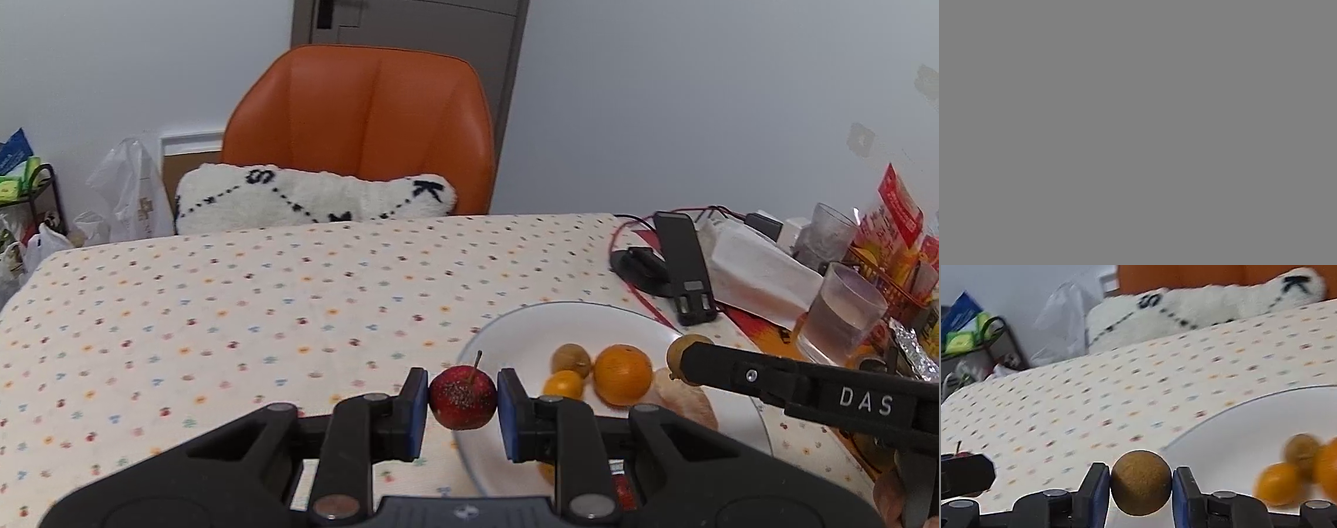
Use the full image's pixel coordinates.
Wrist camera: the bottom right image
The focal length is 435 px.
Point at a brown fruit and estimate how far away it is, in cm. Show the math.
Pixel: (1140, 483)
Endpoints: (1137, 516), (1144, 450)
Size in pixels = sqrt((1144 - 1137)^2 + (516 - 450)^2) = 66 px
Real size: about 2.2 cm
Depth = focal length * real size / size in pixels = 435 * 2.2 / 66 = 14.5 cm
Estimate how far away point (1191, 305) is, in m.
0.733
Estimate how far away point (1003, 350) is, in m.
1.933
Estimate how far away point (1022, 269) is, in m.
1.820
